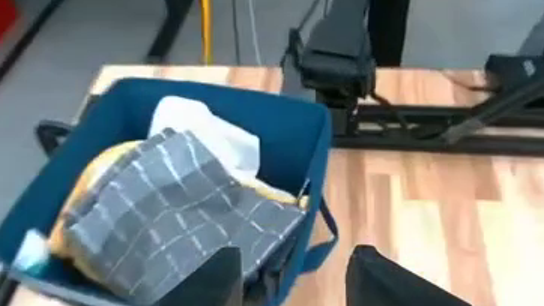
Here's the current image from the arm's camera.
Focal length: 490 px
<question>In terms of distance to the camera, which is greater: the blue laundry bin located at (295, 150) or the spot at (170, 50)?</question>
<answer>the spot at (170, 50)</answer>
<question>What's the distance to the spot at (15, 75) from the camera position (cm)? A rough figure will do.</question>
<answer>240 cm</answer>
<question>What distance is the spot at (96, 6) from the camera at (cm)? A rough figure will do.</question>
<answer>283 cm</answer>
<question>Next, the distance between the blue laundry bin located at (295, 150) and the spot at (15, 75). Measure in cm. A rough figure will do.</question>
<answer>227 cm</answer>
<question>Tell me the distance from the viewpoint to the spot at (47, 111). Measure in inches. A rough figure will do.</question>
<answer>86 in</answer>
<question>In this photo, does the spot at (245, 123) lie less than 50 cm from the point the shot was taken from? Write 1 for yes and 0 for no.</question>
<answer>0</answer>
